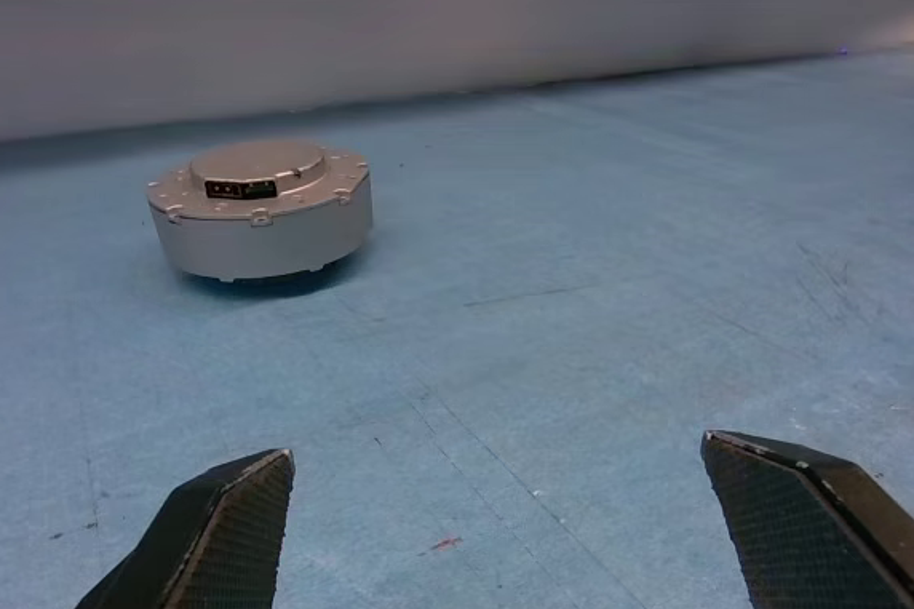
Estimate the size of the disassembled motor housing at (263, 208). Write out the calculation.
Actual span ≈ 9.0 cm
Opposite edges: (155, 224), (370, 193)
Span in pixels = √((370 − 155)² + (224 − 193)²) = 217 px
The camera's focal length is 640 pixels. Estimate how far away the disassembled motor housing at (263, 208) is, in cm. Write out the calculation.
Distance from the camera = focal length × actual span / span in pixels = 640 × 9.0 / 217 = 26.5 cm
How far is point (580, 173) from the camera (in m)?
0.388
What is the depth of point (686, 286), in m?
0.267
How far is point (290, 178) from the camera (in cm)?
25.6
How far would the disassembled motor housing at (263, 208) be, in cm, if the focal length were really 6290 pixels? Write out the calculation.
Distance from the camera = focal length × actual span / span in pixels = 6290 × 9.0 / 217 = 260.9 cm
